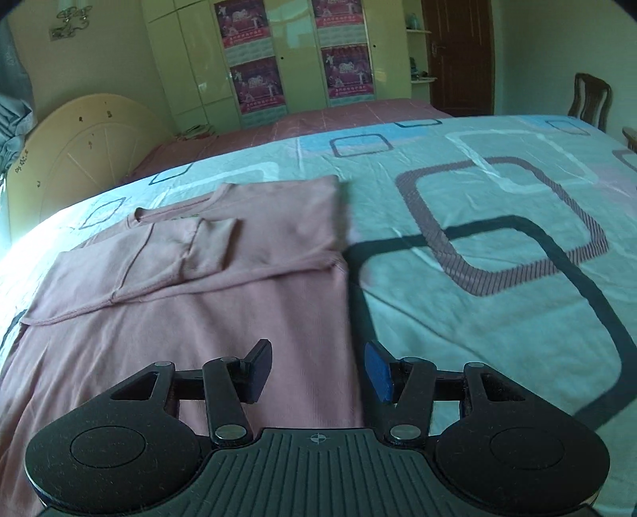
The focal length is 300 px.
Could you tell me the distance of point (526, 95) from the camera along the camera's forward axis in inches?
78.85

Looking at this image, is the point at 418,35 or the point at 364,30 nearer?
the point at 364,30

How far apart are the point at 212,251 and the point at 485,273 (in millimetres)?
284

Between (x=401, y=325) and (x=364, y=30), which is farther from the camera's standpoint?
(x=364, y=30)

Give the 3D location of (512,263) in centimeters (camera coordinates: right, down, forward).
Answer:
(18.9, -1.2, 24.8)

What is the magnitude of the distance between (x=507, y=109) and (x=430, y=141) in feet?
10.279

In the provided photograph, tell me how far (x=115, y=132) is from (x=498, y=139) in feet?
6.197

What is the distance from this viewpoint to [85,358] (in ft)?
0.778

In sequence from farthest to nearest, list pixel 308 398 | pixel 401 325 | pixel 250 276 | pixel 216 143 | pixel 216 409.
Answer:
pixel 216 143, pixel 250 276, pixel 401 325, pixel 308 398, pixel 216 409

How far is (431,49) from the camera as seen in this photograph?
7.119ft

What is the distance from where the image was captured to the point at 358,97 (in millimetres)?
2177

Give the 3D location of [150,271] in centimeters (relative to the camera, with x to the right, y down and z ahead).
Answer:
(-20.7, -0.4, 32.3)

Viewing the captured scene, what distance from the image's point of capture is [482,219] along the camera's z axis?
302 millimetres

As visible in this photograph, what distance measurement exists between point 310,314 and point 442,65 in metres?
3.244

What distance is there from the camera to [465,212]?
31.8 cm

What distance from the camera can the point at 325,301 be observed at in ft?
0.822

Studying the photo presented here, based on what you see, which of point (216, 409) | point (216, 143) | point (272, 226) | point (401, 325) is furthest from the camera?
point (216, 143)

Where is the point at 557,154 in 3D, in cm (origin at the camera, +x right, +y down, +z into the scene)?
(45.4, -23.2, 39.8)

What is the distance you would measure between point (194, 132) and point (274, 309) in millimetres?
2484

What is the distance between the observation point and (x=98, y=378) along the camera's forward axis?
0.712 ft

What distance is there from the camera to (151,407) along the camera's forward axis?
6.0 cm

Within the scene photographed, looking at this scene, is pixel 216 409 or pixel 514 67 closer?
pixel 216 409

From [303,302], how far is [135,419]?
201 mm
